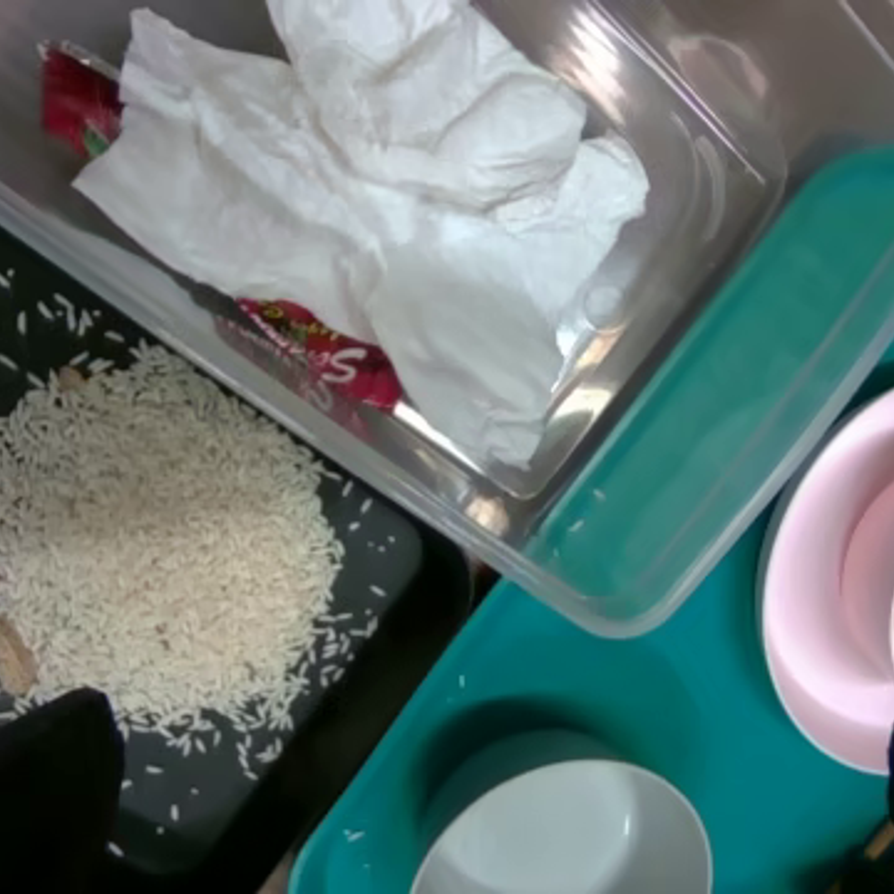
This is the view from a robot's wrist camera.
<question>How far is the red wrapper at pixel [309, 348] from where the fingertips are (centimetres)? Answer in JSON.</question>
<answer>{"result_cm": 18.4}</answer>
